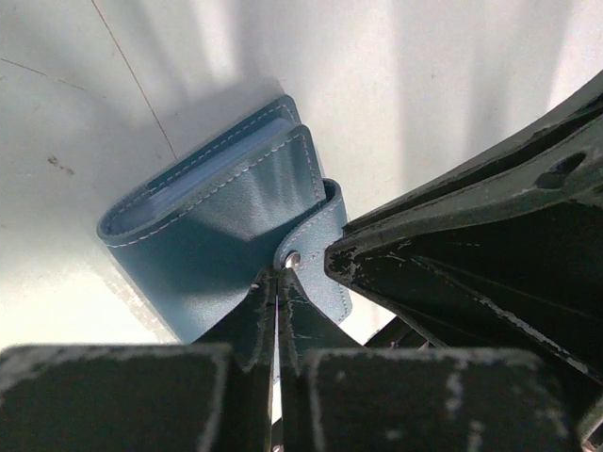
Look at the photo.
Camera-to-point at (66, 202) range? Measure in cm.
11.1 cm
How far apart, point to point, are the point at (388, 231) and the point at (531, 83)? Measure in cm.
19.9 cm
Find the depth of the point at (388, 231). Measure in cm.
11.3 cm
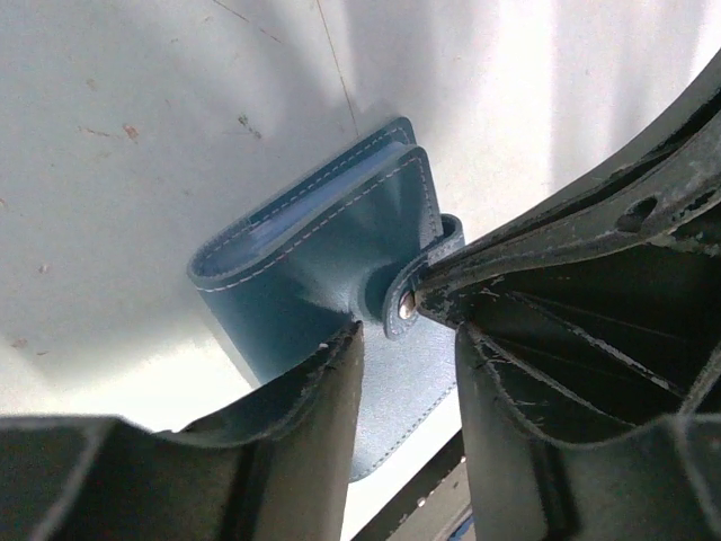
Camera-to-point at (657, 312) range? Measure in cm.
10.8 cm
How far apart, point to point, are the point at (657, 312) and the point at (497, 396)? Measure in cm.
5.2 cm
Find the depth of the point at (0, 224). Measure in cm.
9.9 cm
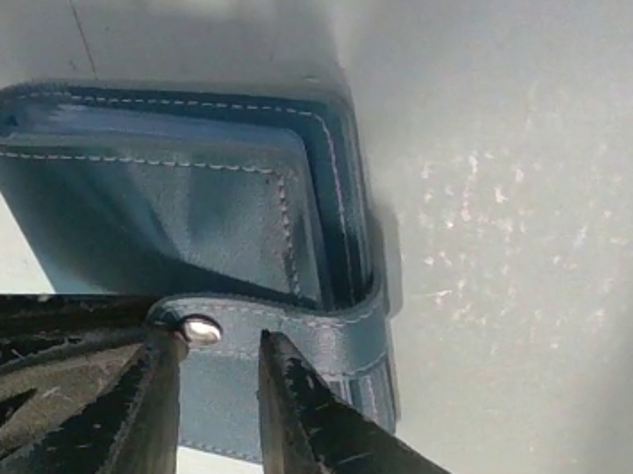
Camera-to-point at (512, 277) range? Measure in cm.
14.9 cm
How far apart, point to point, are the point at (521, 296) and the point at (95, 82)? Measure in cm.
9.3 cm
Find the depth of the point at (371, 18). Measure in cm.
12.2 cm
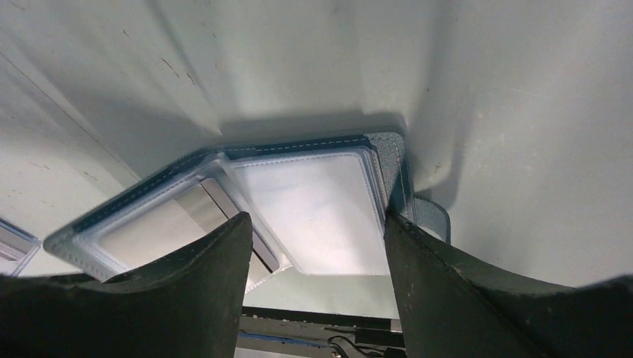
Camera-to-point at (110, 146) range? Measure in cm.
15.4 cm
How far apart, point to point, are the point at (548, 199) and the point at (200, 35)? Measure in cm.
14.2 cm
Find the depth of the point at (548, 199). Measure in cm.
12.7 cm
